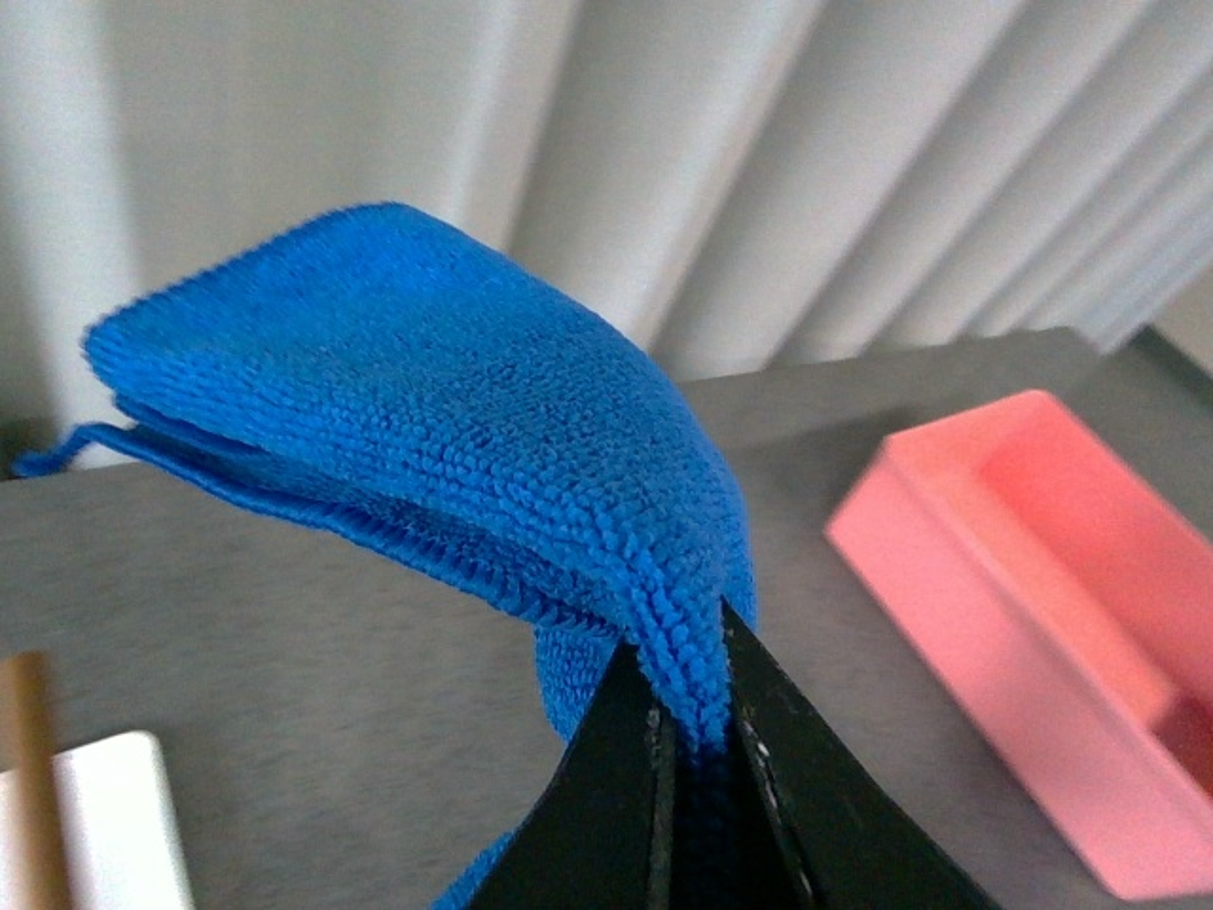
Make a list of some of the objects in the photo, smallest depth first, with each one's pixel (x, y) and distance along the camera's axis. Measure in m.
1. white rectangular object: [122, 840], 0.319 m
2. white curtain: [616, 196], 0.482 m
3. pink box: [1058, 598], 0.662 m

